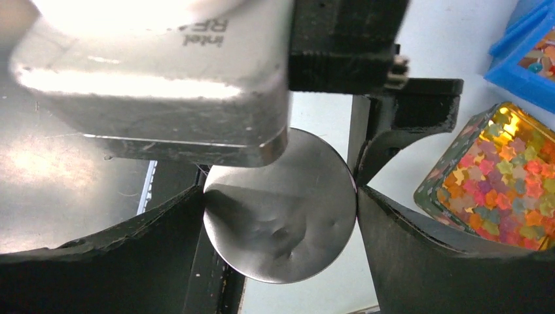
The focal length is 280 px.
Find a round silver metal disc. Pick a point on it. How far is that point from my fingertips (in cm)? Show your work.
Where the fingertips would meet: at (278, 191), depth ≈ 14.9 cm
Round silver metal disc: at (280, 214), depth ≈ 14.4 cm
Forward = object depth - fingertip depth = 14.4 - 14.9 = -0.5 cm
Right of the fingertips ≈ 0.1 cm
Down from the fingertips ≈ 1.1 cm
Total distance = √(forward² + right² + down²) = √((-0.5)² + 0.1² + 1.1²) = 1.2 cm
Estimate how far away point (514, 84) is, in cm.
38.1
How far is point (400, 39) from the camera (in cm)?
43.3
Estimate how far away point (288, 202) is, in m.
0.145
